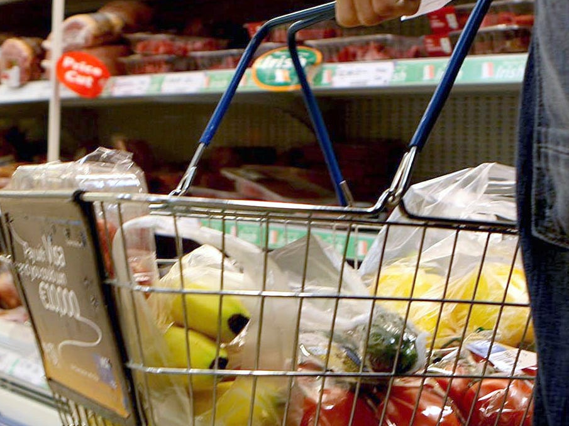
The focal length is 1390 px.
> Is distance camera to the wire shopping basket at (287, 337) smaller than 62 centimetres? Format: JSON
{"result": false}
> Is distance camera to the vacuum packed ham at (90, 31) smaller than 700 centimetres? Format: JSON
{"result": true}
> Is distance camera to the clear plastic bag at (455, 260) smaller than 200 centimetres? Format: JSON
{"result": true}
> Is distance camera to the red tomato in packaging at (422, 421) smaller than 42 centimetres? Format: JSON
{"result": false}
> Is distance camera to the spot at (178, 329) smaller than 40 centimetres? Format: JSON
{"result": false}
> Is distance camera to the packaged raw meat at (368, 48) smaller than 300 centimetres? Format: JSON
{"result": true}
